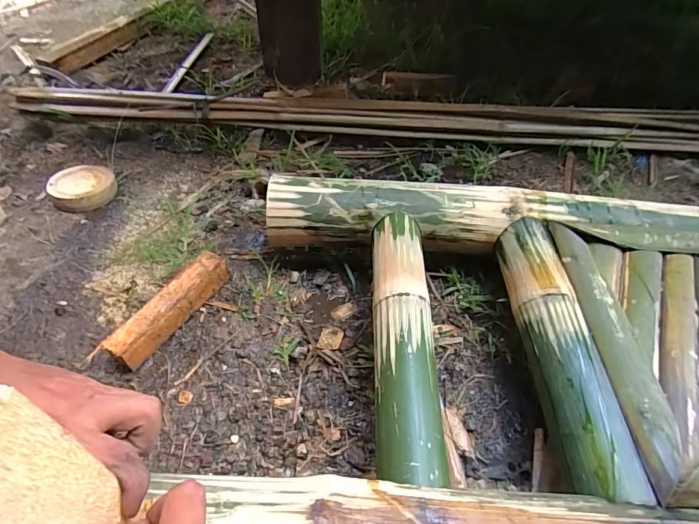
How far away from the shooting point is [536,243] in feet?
1.72

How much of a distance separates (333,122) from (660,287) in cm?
64.8

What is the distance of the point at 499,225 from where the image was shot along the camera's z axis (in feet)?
1.82

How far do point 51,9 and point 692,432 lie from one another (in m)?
1.91

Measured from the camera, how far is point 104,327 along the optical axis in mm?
551

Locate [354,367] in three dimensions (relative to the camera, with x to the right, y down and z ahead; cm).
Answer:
(0.6, 13.5, 51.4)

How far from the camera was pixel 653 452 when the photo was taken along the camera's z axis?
34.6 cm

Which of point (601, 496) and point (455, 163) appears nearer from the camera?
point (601, 496)

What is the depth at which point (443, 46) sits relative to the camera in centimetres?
132.7

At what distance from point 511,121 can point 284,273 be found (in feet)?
2.02

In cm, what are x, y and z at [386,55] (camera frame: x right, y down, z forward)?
(11.1, -62.1, 121.0)

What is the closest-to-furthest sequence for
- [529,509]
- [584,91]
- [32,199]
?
[529,509]
[32,199]
[584,91]

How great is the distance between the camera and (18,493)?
157 mm

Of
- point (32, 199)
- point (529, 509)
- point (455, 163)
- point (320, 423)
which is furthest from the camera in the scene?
point (455, 163)

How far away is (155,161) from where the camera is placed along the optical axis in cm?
83.5

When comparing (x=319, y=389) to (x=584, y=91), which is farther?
(x=584, y=91)

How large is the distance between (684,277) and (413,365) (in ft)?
1.24

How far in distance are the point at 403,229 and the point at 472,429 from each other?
10.06 inches

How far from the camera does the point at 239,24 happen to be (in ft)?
4.37

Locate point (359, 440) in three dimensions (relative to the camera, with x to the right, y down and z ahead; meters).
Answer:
(0.011, 0.205, 0.461)

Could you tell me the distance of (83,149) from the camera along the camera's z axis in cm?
84.0

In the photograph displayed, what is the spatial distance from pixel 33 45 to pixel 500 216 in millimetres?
1399

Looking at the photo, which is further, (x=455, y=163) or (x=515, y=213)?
(x=455, y=163)
